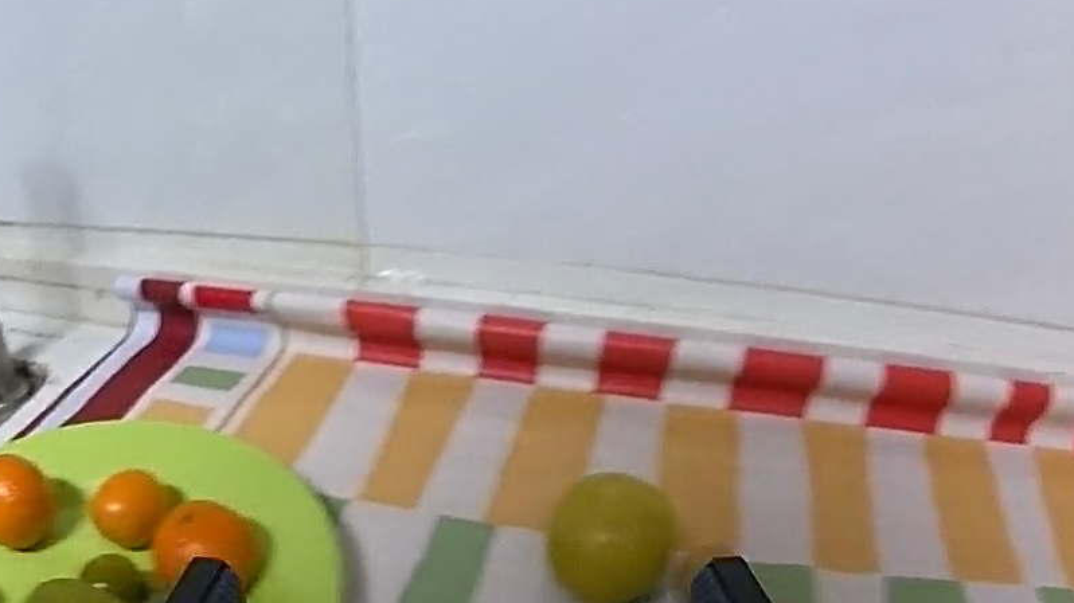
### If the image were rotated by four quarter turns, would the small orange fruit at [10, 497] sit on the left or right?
Left

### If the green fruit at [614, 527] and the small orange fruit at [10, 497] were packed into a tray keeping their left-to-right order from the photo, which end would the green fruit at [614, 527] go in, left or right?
Right

